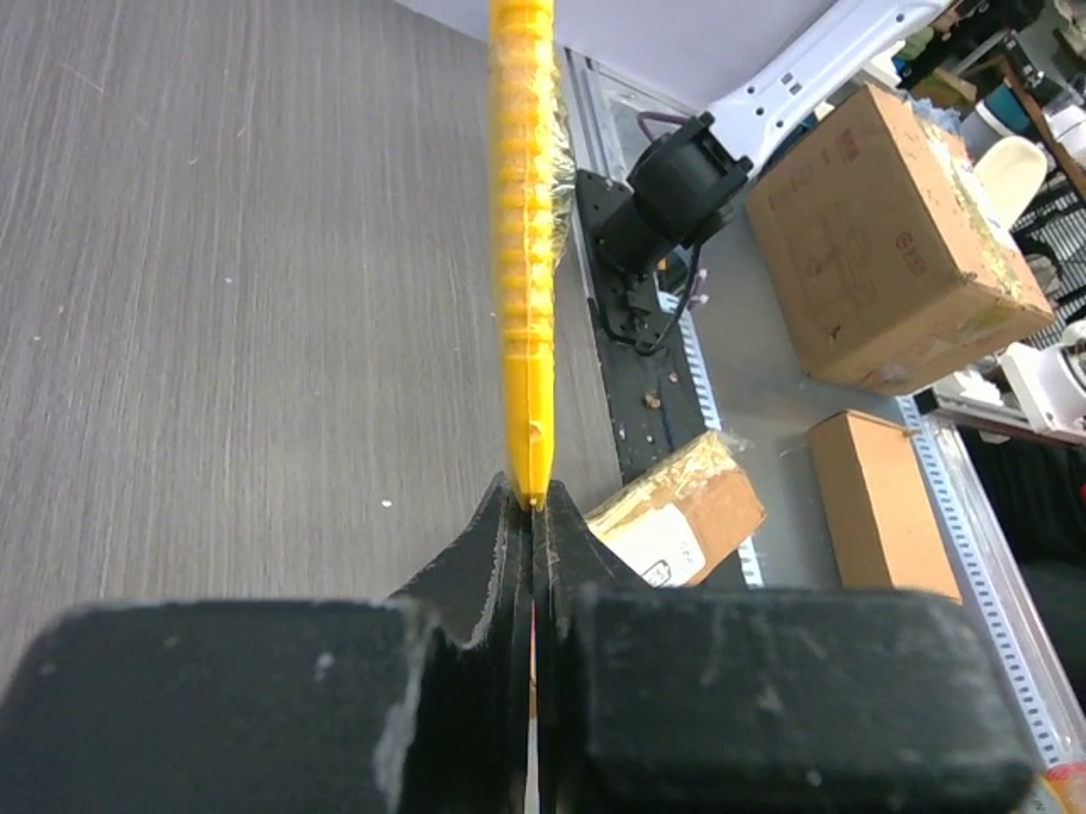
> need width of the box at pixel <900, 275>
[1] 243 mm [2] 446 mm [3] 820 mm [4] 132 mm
1
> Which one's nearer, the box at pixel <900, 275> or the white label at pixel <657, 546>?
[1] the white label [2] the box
1
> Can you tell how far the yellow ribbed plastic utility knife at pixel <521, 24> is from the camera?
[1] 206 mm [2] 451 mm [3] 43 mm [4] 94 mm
4
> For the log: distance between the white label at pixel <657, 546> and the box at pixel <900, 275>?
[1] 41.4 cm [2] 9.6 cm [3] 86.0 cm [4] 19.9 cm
1
